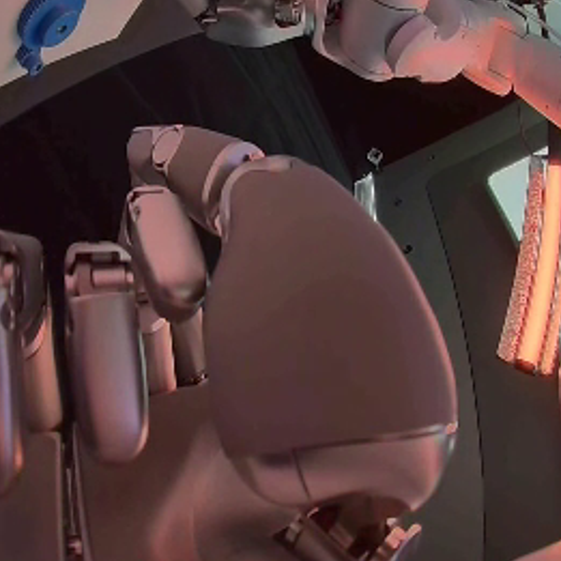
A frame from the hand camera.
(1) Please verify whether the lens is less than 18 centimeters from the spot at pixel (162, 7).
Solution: no
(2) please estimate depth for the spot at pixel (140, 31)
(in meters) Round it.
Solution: 0.33
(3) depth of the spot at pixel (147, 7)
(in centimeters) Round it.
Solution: 28
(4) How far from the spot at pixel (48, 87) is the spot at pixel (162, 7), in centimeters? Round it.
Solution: 19
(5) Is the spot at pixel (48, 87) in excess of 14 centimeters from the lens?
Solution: yes
